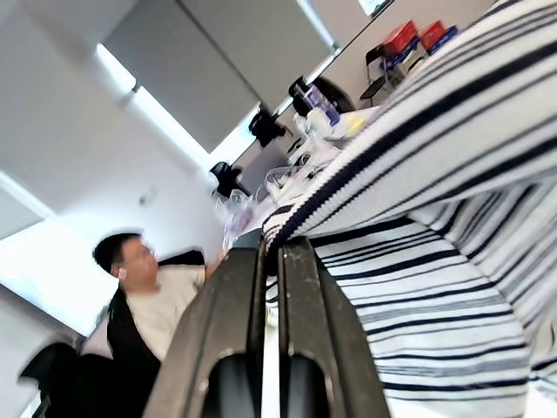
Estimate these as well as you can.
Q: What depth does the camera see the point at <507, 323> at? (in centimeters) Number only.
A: 12.6
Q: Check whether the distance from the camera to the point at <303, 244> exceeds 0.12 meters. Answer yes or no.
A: no
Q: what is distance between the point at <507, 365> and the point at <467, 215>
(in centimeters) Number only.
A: 8.8
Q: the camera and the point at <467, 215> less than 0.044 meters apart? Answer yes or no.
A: no
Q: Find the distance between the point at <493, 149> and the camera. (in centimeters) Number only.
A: 7.8
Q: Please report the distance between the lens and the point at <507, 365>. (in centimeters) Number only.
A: 13.3
